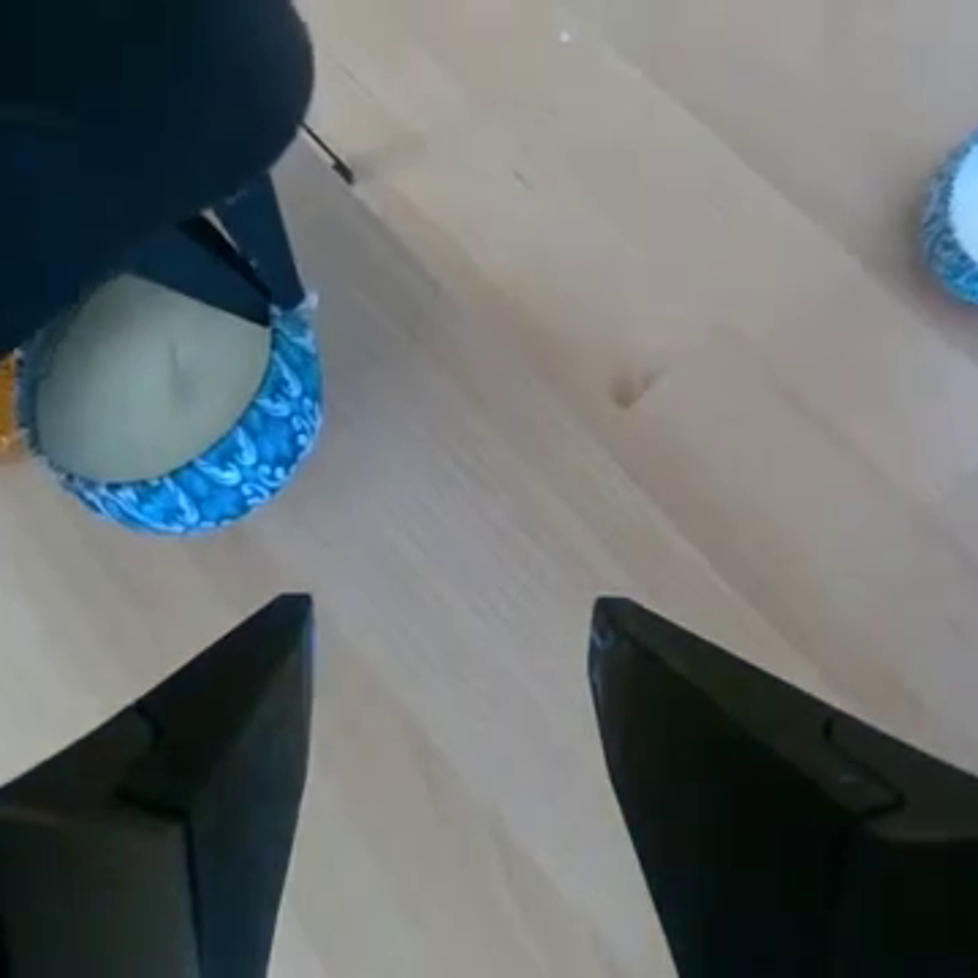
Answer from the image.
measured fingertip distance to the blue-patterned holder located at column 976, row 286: 27 cm
